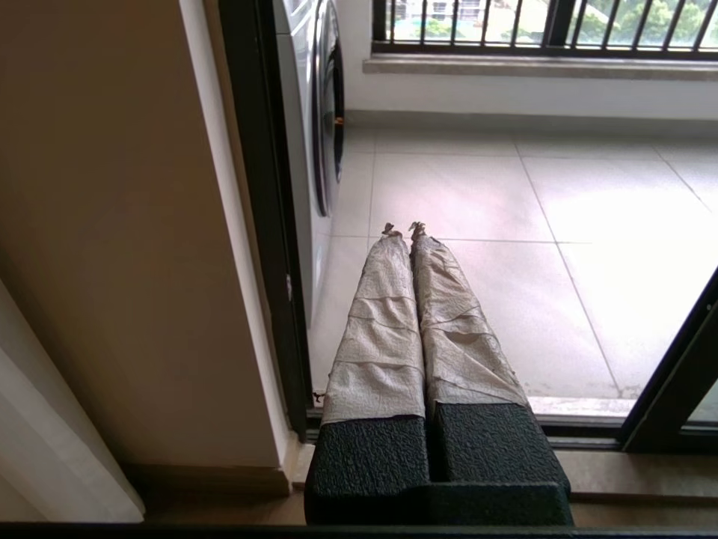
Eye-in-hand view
How far does the surface at (157, 439) lie from the point of view of this shot?
a. 119.2 centimetres
b. 74.2 centimetres
b. 74.2 centimetres
Q: distance between the surface at (640, 373) and the surface at (619, 46)?
a. 164.9 centimetres
b. 113.9 centimetres
a. 164.9 centimetres
i need the depth for the surface at (619, 46)
a. 213.2 centimetres
b. 106.6 centimetres
c. 53.3 centimetres
d. 426.3 centimetres
a. 213.2 centimetres
Does the surface at (512, 213) or the surface at (640, 373) sit farther from the camera?
a. the surface at (512, 213)
b. the surface at (640, 373)
a. the surface at (512, 213)
